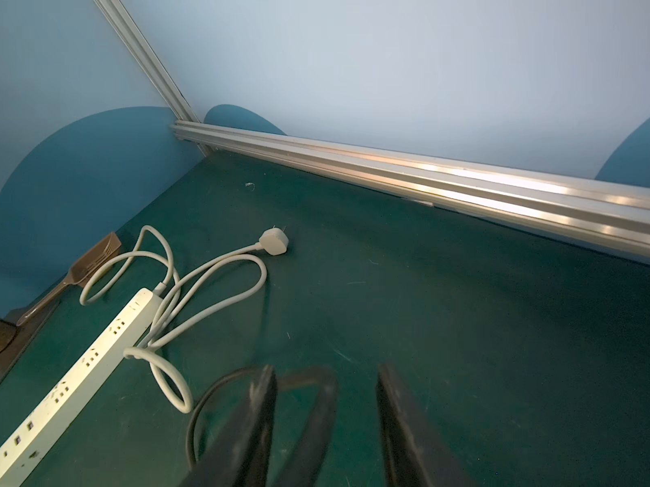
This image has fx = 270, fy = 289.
Looking at the image, is the plug near x=273, y=240 situated on the gripper's left or right?
a) right b) left
b
What's the horizontal offset of the long white power strip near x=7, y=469 from the tool tip in this view?
a) 338 mm to the left b) 338 mm to the right
a
Determine the axial distance between the fingertips and the plug near x=273, y=240.
a) 181 mm b) 403 mm c) 270 mm
c
on the wrist cam picture how far up or down is the long white power strip from where the fingers aim
a) 259 mm down b) 259 mm up
a
how far ahead of the gripper tips is the long white power strip along its axis
a) 186 mm b) 91 mm c) 378 mm
b
